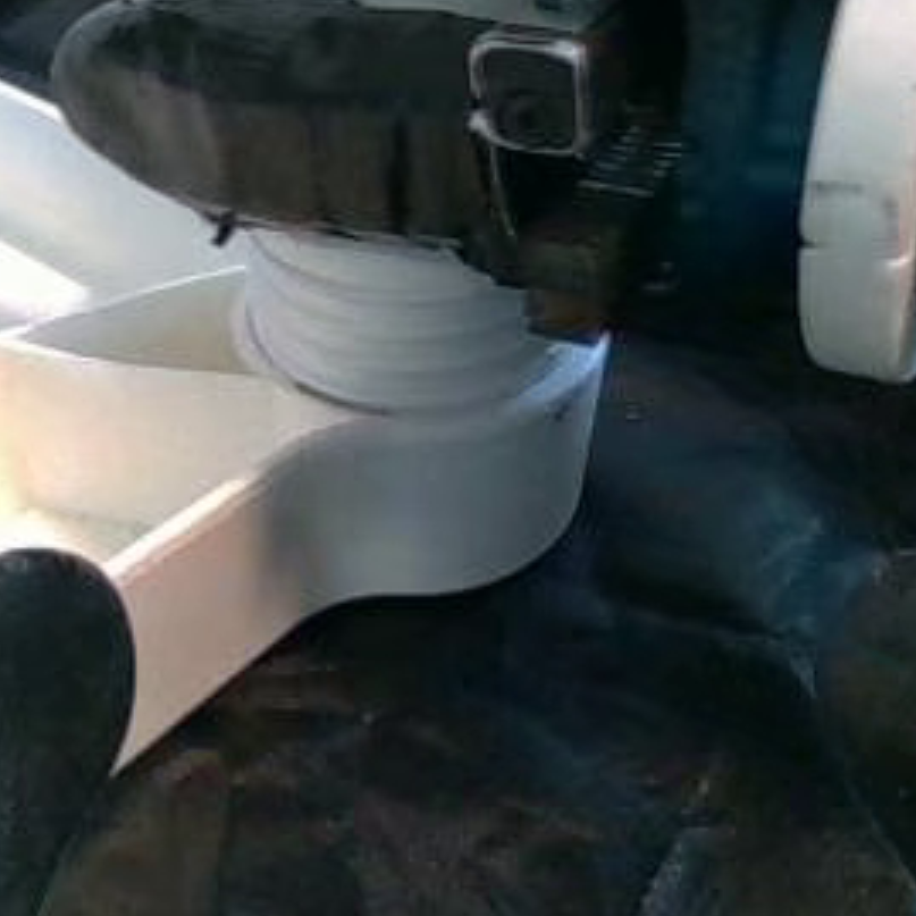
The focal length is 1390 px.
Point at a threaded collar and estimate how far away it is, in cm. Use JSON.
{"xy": [376, 311], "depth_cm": 19.0}
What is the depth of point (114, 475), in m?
0.211
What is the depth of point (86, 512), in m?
0.214
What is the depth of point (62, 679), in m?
0.089
